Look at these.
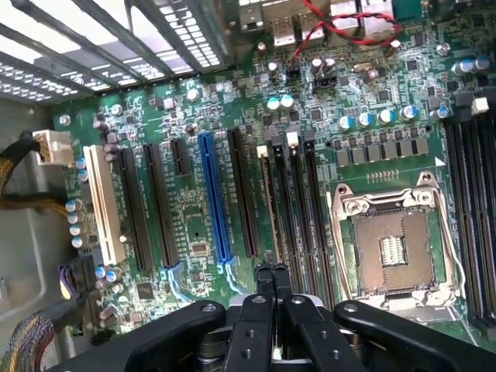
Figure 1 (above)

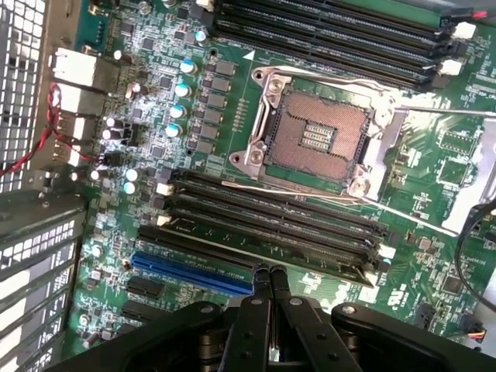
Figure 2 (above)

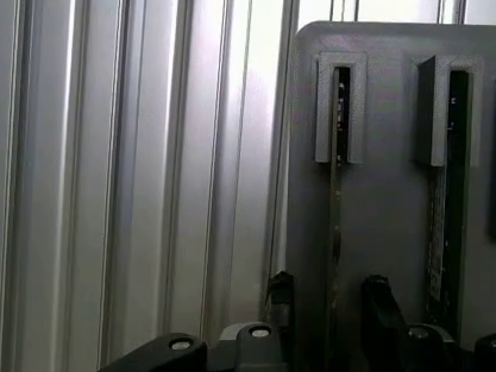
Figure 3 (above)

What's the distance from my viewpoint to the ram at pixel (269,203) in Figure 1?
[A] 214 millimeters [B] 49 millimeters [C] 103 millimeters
A

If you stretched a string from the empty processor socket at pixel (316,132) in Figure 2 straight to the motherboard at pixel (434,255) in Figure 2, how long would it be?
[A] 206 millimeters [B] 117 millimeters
B

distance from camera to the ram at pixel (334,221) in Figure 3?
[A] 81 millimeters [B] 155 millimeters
B

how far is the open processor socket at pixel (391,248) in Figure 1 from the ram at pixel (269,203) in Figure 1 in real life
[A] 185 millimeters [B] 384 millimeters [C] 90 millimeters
C

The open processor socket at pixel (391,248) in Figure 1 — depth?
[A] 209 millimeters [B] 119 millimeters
A

